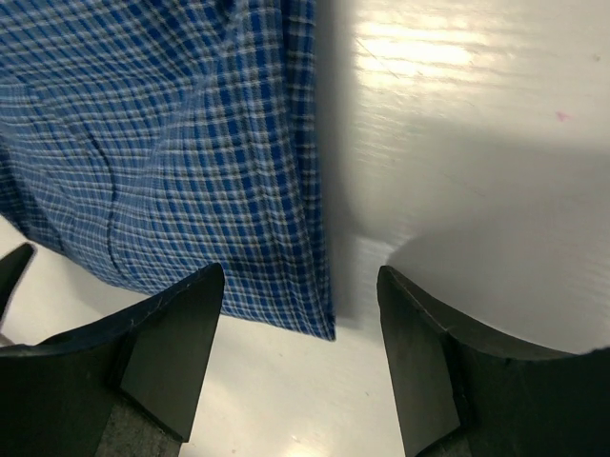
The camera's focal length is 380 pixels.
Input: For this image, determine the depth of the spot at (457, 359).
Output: approximately 6.7 centimeters
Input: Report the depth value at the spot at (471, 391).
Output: approximately 6.1 centimeters
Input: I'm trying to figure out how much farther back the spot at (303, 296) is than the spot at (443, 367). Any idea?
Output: approximately 8.3 centimeters
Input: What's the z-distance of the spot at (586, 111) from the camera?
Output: approximately 9.8 centimeters
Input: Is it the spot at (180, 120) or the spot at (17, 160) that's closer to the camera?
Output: the spot at (180, 120)
